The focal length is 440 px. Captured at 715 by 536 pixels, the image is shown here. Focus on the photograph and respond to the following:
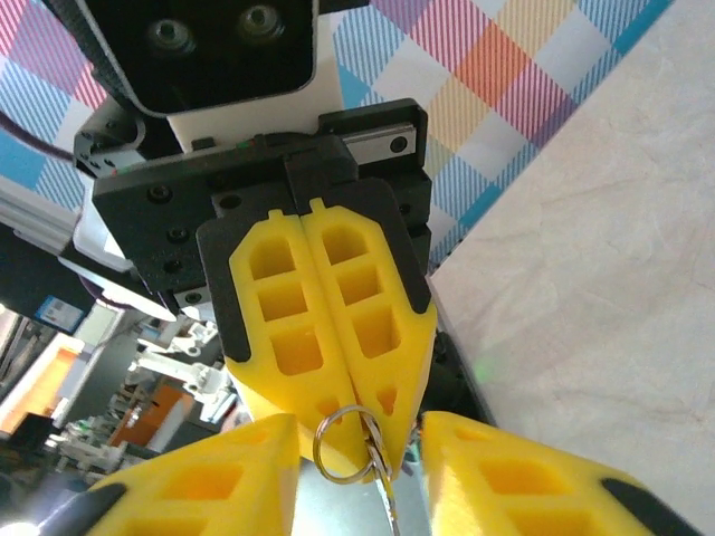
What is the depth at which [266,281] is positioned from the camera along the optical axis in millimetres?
102

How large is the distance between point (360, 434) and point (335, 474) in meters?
0.015

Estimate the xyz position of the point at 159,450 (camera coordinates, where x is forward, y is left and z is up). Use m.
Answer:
(3.357, 1.488, -1.396)

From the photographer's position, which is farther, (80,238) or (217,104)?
(80,238)

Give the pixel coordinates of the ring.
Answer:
[333, 447]

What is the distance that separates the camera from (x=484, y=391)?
50.7cm

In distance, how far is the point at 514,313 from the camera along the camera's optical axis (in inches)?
20.84

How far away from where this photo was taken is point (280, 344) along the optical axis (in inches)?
3.90

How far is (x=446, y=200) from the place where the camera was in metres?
0.756

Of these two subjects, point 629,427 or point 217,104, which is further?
point 629,427

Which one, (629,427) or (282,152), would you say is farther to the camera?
(629,427)

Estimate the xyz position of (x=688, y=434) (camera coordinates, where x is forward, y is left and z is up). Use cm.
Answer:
(31.9, -24.7, -12.1)

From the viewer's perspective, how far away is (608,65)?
2.194 feet

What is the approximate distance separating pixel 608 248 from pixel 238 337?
0.470m

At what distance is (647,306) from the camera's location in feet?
1.291

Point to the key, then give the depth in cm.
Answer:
(383,475), 9.2 cm

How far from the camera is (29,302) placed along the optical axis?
796mm

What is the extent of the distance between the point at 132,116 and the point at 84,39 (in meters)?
0.138

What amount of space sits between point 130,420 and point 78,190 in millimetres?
3044
